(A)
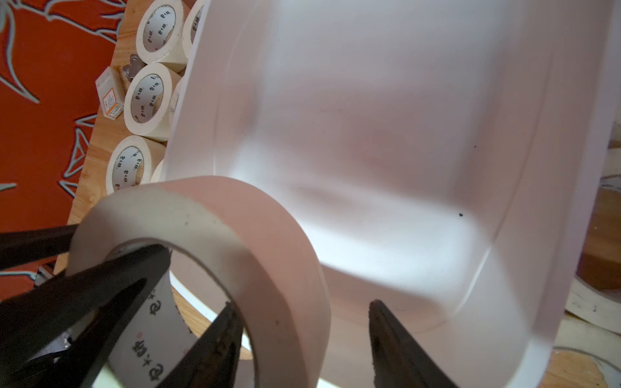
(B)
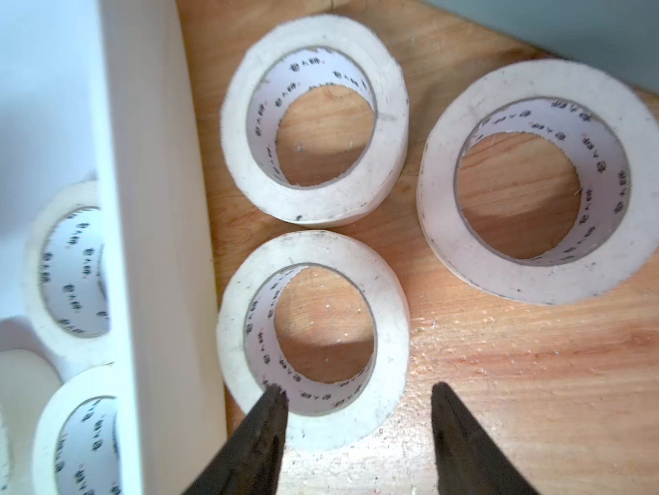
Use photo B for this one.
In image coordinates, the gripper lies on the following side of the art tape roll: left.
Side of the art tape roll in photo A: left.
